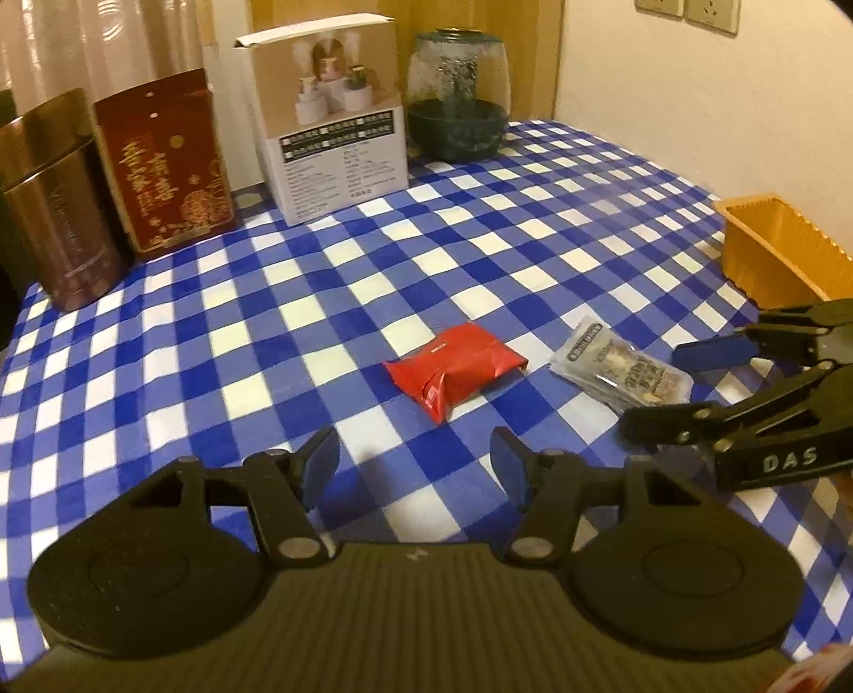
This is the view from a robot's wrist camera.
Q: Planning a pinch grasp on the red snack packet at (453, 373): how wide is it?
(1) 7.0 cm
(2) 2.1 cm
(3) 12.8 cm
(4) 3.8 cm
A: 4
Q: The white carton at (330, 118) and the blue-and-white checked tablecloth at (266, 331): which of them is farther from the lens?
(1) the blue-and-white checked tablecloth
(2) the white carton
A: 2
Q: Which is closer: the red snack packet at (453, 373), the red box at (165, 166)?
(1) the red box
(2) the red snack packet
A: 2
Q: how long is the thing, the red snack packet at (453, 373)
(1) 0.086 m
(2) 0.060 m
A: 2
